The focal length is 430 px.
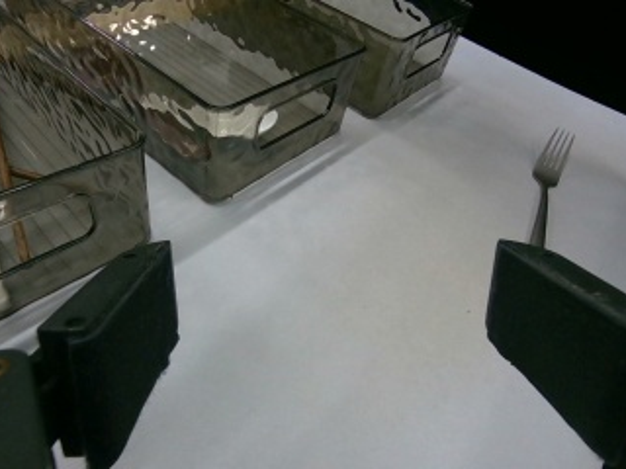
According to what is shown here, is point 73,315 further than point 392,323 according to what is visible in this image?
No

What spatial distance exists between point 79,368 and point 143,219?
18.9cm

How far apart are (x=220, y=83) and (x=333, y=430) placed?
1.019 feet

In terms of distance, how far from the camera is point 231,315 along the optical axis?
236 millimetres

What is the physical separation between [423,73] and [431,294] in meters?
0.25

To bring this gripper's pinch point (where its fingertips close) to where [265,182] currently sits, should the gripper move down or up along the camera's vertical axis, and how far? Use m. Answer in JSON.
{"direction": "up", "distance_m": 0.046}

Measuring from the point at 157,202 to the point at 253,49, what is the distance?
0.659ft

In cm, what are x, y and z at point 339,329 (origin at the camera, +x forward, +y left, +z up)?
(24.4, -1.5, -5.4)

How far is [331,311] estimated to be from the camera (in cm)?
25.1

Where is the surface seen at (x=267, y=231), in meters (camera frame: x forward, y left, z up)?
(0.282, 0.031, 0.002)

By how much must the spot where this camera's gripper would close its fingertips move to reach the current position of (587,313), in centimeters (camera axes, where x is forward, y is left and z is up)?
(-4.0, -4.1, -0.6)

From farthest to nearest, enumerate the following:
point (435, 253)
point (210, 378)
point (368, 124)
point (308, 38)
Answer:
1. point (368, 124)
2. point (308, 38)
3. point (435, 253)
4. point (210, 378)

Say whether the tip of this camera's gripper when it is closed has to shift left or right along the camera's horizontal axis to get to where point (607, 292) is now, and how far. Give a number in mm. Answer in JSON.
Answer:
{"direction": "right", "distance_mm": 46}

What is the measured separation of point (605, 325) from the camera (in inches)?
2.77

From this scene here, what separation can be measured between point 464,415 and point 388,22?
43.2 centimetres

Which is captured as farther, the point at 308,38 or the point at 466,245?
the point at 308,38

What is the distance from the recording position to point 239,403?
205mm

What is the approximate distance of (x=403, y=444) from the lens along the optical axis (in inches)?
8.23

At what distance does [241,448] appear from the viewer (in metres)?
0.19

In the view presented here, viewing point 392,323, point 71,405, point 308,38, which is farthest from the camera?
point 308,38

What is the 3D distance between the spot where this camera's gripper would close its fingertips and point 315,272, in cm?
15.5

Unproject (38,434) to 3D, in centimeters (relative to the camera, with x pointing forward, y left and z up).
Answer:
(4.8, 3.2, -2.3)

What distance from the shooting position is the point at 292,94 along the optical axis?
10.73 inches

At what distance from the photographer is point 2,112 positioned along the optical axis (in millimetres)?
303

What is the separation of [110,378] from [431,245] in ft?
0.87

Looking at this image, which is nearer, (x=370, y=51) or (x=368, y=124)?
(x=370, y=51)

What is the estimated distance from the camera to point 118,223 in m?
0.22
